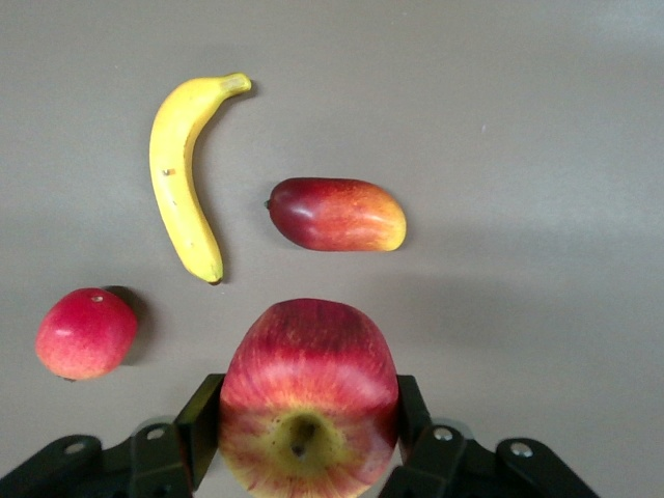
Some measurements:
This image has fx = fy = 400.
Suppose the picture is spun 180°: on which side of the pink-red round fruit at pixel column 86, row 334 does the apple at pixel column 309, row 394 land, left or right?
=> left
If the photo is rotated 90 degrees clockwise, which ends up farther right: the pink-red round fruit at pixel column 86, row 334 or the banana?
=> the banana
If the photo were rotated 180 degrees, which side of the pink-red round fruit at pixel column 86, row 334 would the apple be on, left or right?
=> left
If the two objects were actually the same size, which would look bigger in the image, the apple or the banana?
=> the apple
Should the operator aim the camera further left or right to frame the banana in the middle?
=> left
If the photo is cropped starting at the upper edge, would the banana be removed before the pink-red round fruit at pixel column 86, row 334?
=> yes
